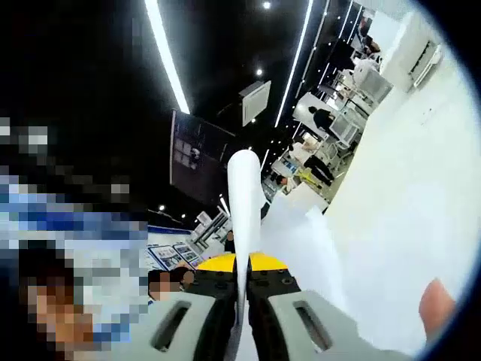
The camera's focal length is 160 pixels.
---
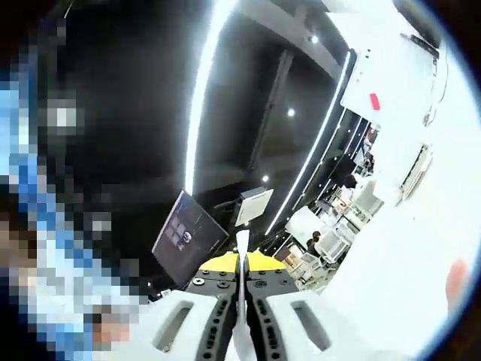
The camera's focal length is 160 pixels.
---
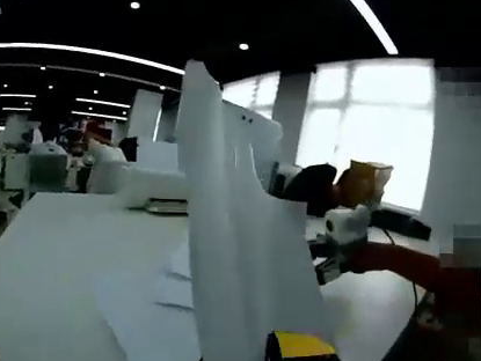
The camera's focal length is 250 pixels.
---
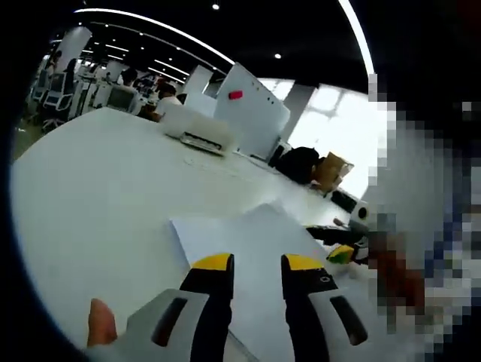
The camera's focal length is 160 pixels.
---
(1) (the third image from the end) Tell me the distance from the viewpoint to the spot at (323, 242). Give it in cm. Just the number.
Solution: 266
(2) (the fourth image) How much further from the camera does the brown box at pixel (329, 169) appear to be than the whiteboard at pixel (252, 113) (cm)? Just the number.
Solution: 38
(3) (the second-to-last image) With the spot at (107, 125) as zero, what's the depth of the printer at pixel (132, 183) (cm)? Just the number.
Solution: -468
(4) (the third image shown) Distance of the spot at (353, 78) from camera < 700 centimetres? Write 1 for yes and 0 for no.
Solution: 1
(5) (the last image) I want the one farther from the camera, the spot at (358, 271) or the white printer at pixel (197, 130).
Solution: white printer at pixel (197, 130)
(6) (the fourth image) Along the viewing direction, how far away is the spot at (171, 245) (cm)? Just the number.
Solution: 16
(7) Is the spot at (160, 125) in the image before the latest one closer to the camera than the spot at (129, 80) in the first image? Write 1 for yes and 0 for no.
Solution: 0
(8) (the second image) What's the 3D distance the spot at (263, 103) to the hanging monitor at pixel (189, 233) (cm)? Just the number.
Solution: 249
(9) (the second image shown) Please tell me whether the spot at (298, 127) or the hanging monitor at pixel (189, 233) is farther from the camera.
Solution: spot at (298, 127)
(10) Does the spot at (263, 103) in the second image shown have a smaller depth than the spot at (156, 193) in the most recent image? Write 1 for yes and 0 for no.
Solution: 0
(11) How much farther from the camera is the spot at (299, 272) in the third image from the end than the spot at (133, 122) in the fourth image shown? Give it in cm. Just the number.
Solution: 330
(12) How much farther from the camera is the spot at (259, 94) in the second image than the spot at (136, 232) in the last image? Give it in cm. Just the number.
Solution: 223
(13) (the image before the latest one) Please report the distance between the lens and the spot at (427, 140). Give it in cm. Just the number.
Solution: 206
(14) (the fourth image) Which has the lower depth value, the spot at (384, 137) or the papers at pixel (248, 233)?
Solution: papers at pixel (248, 233)
